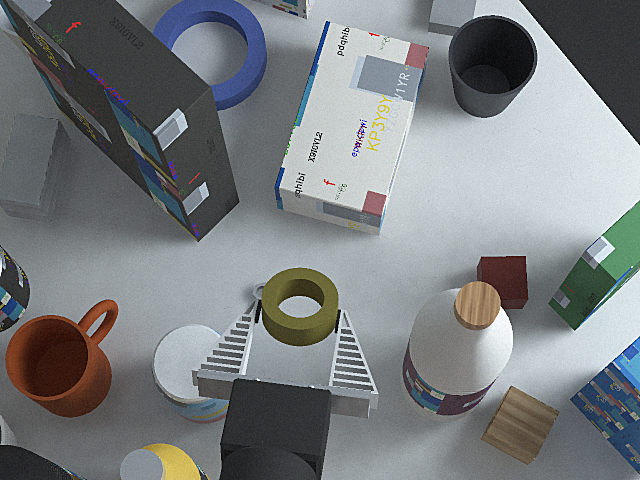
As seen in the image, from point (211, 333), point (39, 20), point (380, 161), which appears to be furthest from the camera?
point (380, 161)

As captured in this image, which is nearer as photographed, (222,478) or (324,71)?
(222,478)

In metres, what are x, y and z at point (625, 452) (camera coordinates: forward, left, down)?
(1.121, -0.262, 0.182)

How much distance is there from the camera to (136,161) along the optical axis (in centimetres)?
109.9

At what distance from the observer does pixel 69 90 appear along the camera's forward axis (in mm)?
1081

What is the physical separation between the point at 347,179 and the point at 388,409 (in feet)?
0.675

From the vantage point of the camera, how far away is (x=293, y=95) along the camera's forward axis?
1.233 meters

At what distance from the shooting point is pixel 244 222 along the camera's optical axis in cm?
120.0

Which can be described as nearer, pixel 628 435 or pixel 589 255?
pixel 589 255

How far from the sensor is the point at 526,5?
2088 mm

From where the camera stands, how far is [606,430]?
3.681 ft

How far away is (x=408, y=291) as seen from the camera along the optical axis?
3.874ft

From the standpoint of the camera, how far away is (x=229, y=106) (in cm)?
122.8

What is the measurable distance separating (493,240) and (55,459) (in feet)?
1.434

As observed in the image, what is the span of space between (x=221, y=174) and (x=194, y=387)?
184mm

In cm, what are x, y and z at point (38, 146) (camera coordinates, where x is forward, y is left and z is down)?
(116.6, 25.1, -8.3)

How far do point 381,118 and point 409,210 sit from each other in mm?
96

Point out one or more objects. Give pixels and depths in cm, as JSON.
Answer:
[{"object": "box", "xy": [132, 103], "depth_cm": 93.6}, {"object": "bottle", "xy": [456, 351], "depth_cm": 93.5}]
